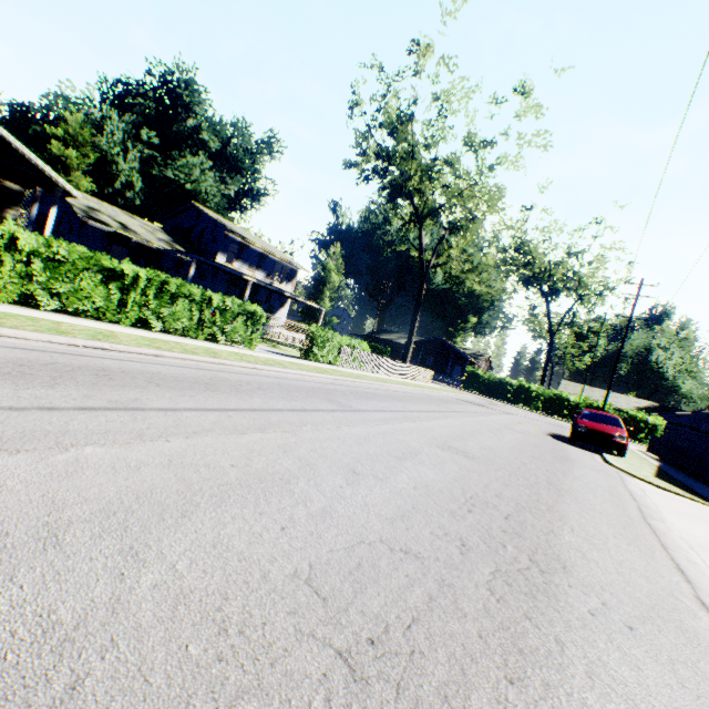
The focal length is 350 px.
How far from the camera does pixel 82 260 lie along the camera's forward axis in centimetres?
888

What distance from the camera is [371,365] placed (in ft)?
73.0

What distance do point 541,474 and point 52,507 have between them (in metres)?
7.10

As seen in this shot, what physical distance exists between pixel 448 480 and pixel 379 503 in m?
1.67

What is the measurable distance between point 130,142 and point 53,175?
31469mm

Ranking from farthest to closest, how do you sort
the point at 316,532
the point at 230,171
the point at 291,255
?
the point at 291,255 → the point at 230,171 → the point at 316,532

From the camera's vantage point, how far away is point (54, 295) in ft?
28.3

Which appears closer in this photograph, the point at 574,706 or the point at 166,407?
the point at 574,706

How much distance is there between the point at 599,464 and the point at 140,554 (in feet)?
40.3

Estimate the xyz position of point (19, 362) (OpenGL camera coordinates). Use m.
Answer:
(-4.15, -0.10, -4.39)

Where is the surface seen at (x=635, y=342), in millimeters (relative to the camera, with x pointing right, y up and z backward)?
(56344, 2334, -71125)

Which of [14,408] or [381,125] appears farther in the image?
[381,125]

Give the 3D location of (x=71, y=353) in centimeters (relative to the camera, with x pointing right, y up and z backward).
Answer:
(-448, 1, -561)

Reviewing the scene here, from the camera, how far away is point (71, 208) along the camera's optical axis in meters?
23.7

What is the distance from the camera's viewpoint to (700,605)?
304 centimetres

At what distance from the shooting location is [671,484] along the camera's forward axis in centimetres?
1008

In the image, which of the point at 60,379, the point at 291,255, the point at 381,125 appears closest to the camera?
the point at 60,379

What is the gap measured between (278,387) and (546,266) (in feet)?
175

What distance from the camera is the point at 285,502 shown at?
9.11ft

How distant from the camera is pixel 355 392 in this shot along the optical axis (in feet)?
36.0

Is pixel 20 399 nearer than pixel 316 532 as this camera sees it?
No

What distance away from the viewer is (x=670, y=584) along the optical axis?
3.31m

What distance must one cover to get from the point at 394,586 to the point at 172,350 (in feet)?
24.9
